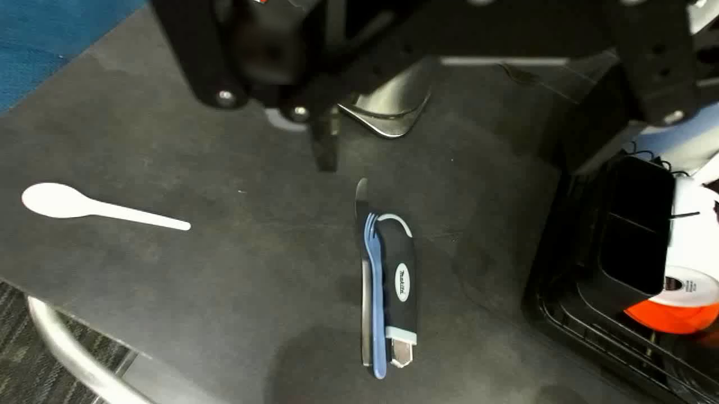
### Estimate the distance that separates the point at (374, 234) and the point at (366, 332). Measure in cm. Leave out the unit.
9.8

### knife visible?
Yes.

### Camera-to-point at (369, 372) range? Measure in cm. Leave out the unit.
37.6

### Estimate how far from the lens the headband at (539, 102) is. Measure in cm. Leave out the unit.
Not in this picture.

